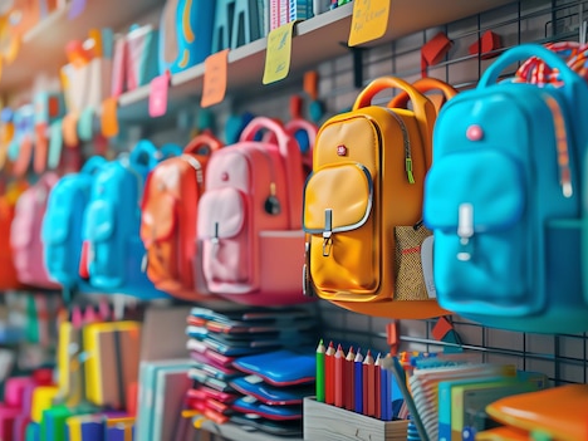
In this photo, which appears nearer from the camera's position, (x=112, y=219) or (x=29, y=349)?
(x=112, y=219)

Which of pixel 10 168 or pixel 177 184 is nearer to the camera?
pixel 177 184

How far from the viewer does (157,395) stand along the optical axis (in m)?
2.10

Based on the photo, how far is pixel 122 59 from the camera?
2622 mm

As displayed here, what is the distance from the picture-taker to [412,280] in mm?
1414

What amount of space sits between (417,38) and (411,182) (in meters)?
0.53

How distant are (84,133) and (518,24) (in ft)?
5.23

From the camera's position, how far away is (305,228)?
5.16 feet

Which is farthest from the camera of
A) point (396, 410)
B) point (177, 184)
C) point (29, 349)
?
point (29, 349)

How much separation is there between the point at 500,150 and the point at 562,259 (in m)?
0.17

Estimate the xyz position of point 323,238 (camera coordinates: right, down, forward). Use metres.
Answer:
(0.06, 0.03, 1.51)

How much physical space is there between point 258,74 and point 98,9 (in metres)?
0.95

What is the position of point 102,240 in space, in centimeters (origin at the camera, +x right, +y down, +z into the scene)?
(-54, 6, 231)

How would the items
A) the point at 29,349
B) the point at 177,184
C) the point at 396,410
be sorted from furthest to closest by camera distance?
1. the point at 29,349
2. the point at 177,184
3. the point at 396,410

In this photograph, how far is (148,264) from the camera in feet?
7.05

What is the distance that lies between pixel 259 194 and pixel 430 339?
20.0 inches

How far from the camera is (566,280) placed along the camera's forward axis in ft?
3.52

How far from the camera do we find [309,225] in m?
1.56

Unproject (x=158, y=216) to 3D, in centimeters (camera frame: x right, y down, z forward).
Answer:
(-35, -1, 210)

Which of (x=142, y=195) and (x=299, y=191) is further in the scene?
(x=142, y=195)

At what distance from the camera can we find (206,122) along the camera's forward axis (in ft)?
8.35

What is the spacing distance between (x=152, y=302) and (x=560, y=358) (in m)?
1.77

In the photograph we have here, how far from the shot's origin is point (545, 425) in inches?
39.1
